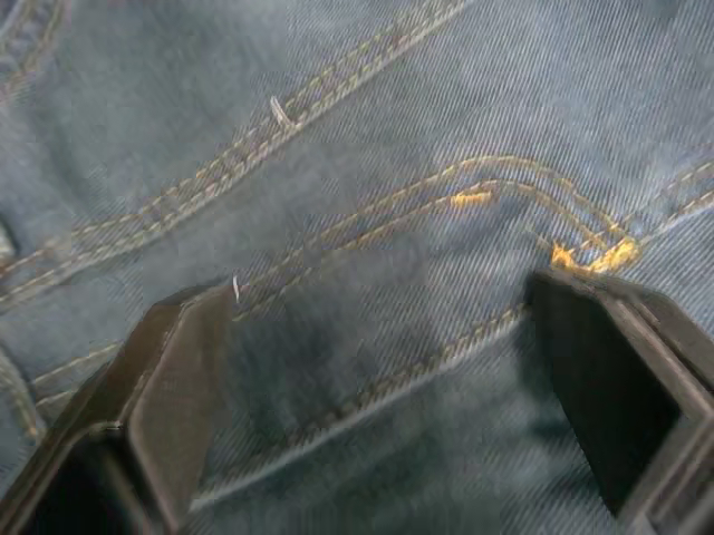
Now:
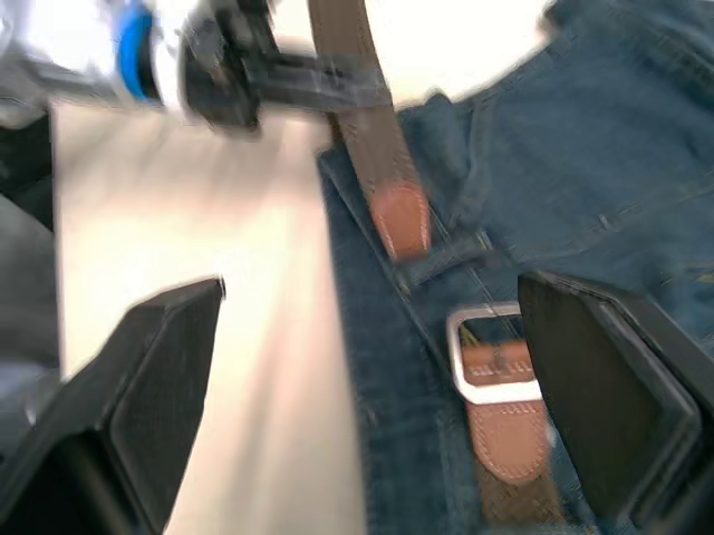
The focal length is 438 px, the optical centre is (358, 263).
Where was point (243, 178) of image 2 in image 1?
out of view
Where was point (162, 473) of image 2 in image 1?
on the gripper
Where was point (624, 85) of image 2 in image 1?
out of view
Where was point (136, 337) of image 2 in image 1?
on the gripper
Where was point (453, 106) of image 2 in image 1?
out of view
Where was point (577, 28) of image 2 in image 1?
out of view
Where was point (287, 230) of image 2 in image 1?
out of view
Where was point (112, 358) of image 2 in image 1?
on the gripper
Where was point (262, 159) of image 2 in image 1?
out of view
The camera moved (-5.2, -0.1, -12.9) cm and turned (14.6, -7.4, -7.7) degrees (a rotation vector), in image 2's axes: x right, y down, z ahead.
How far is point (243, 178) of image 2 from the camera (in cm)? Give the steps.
In image 1: out of view, so can't triangulate
Depth ≈ 31.6 cm
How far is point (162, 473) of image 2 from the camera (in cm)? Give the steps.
In image 1: it moves with the camera, so can't triangulate
Depth ≈ 6.7 cm
